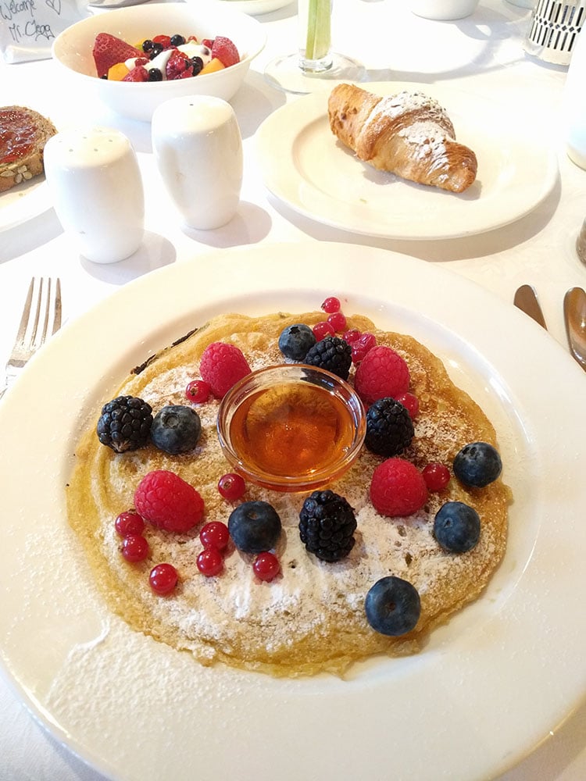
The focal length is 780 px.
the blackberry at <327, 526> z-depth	308mm
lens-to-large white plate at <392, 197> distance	490mm
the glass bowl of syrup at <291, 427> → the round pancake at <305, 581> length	71mm
